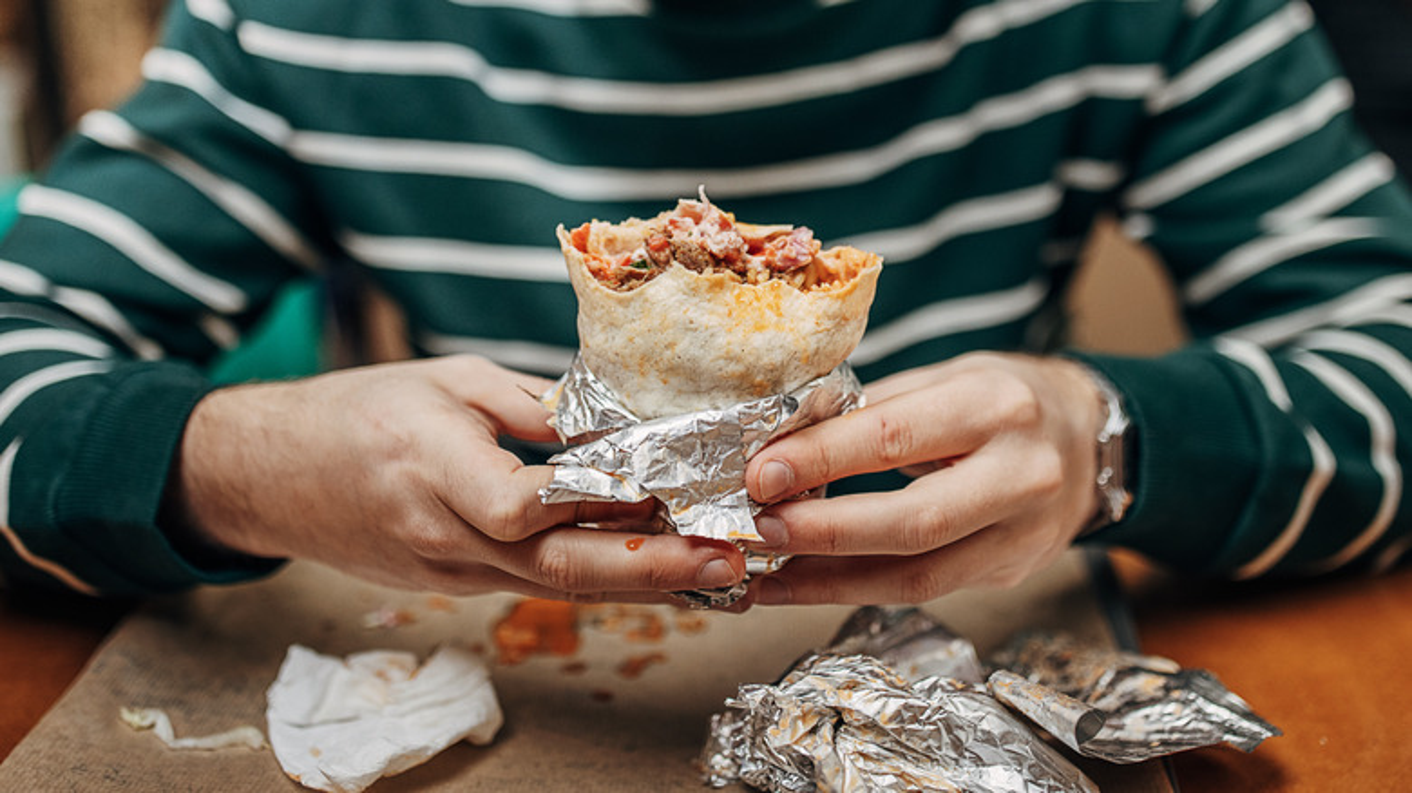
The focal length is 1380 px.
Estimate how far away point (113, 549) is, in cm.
45.0
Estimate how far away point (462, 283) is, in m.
0.60
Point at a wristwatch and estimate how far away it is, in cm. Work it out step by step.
Pixel: (1110, 458)
Endpoints: (1105, 377), (1110, 522)
Size in the image = sqrt((1110 - 1105)^2 + (522 - 377)^2) = 145 px
Real size: about 4.9 cm
Depth = focal length * real size / size in the image = 1380 * 4.9 / 145 = 46.6 cm
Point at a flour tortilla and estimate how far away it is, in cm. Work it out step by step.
Pixel: (714, 324)
Endpoints: (580, 328), (866, 324)
Size in the image = sqrt((866 - 580)^2 + (328 - 324)^2) = 286 px
Real size: about 7.9 cm
Depth = focal length * real size / size in the image = 1380 * 7.9 / 286 = 38.1 cm
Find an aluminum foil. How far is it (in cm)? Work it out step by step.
Pixel: (960, 716)
Endpoints: (715, 721), (1264, 721)
Size in the image = 1264 - 715 = 549 px
Real size: about 15.5 cm
Depth = focal length * real size / size in the image = 1380 * 15.5 / 549 = 39.0 cm
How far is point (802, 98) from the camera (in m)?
0.57
